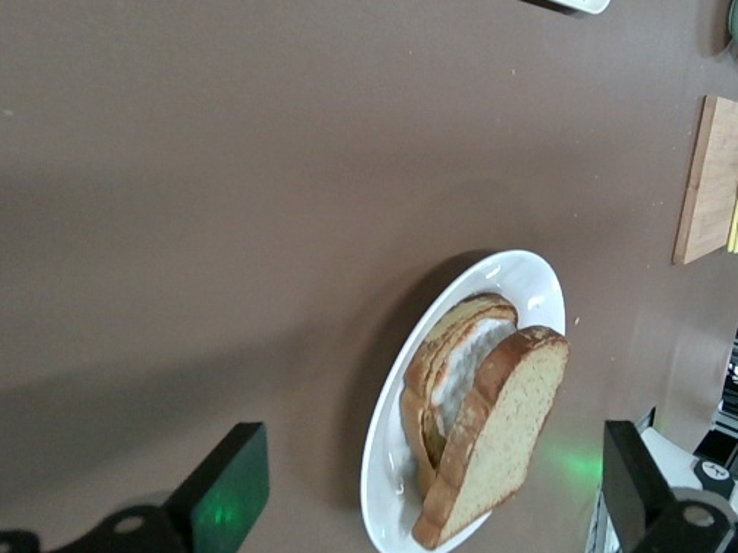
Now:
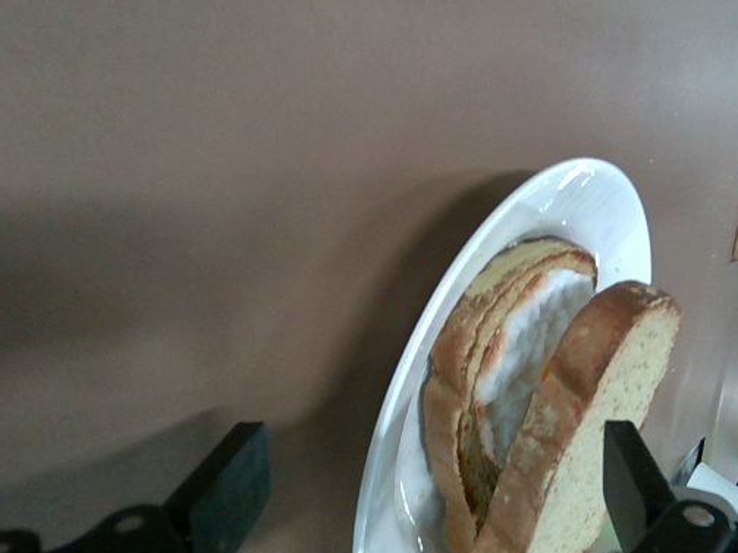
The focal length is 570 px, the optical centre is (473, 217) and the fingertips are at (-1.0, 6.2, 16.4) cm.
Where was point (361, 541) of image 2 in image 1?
[365, 486]
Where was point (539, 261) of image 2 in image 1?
[471, 316]
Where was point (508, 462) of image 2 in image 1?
[448, 440]
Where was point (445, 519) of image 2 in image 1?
[419, 472]
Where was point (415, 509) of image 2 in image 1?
[399, 466]
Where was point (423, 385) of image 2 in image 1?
[401, 393]
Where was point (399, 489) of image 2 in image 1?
[388, 455]
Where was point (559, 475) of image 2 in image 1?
[478, 447]
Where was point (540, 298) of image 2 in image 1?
[471, 340]
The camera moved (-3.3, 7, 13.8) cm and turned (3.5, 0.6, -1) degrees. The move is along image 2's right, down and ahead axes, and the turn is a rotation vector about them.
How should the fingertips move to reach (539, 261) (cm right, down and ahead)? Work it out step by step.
Match in image 1: (471, 316)
Lens distortion: small
Without the rotation = (471, 316) rotated by (-3.5, -0.6, 1) degrees = (463, 352)
Parallax in y = 352 − 261 = 91 px
Pixels from centre = 352 − 217 = 135 px
Depth = (focal length × move down − pixels from centre × move ahead) / parallax = (570 × 7 − 135 × 13.8) / 91 = (3990 − 1863) / 91 = 2127 / 91 = 23.4 cm
Right of the camera = (x − centre x) × depth / focal length = (539 − 473) × 23.4 / 570 = 2.7 cm
Down from the camera = (y − centre y) × depth / focal length = (261 − 217) × 23.4 / 570 = 1.8 cm
From the fingertips = (right, down, depth) − fingertips = (2.7, 1.8, 23.4) − (-1.0, 6.2, 16.4) = (3.7, -4.4, 7.0) cm
Between the fingers? no
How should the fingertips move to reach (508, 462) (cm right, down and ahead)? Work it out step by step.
Match in image 1: (448, 440)
Lens distortion: small
Without the rotation = (448, 440) rotated by (-3.5, -0.6, 1) degrees = (437, 481)
Parallax in x = 437 − 508 = -71 px
Pixels from centre = 437 − 473 = -36 px
Depth = (focal length × move right − pixels from centre × move ahead) / parallax = (570 × (-3.3) − (-36) × 13.8) / (-71) = (-1881 − (-496.8)) / (-71) = -1384.2 / (-71) = 19.5 cm
Right of the camera = (x − centre x) × depth / focal length = (508 − 473) × 19.5 / 570 = 1.2 cm
Down from the camera = (y − centre y) × depth / focal length = (462 − 217) × 19.5 / 570 = 8.4 cm
From the fingertips = (right, down, depth) − fingertips = (1.2, 8.4, 19.5) − (-1.0, 6.2, 16.4) = (2.2, 2.2, 3.1) cm
Between the fingers? no
